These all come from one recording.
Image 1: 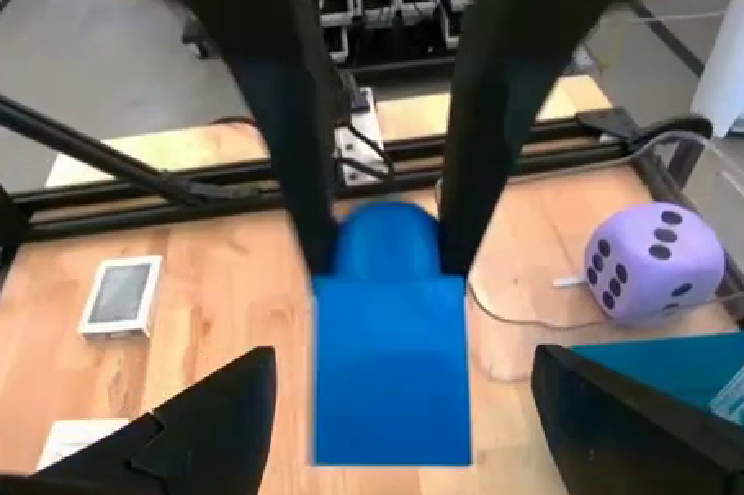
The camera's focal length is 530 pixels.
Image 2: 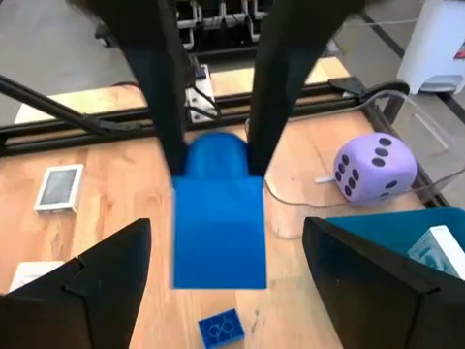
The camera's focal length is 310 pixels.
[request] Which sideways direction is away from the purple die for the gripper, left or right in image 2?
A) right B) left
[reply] B
